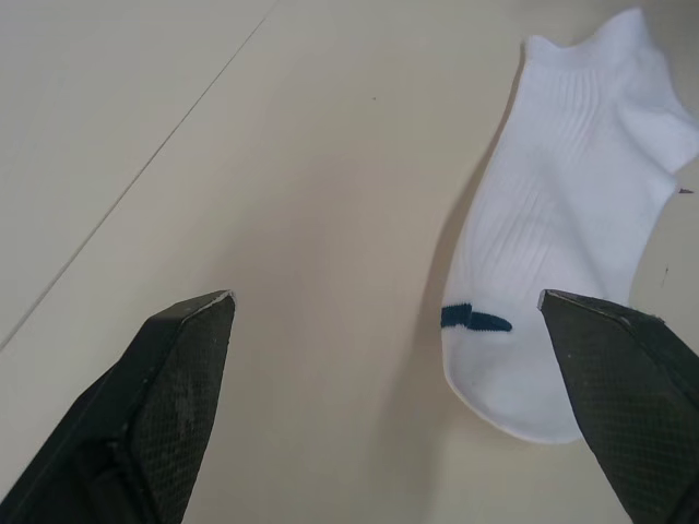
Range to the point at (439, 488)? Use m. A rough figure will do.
0.14 m

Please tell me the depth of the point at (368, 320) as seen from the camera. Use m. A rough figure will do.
0.16 m

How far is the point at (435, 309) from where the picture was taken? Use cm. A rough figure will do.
17 cm

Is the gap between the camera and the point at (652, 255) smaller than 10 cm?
no

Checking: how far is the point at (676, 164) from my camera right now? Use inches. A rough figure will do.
8 in

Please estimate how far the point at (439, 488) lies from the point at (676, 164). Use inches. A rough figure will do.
7 in

